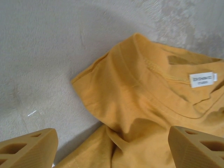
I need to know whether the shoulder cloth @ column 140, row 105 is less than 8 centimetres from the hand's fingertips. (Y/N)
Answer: Y
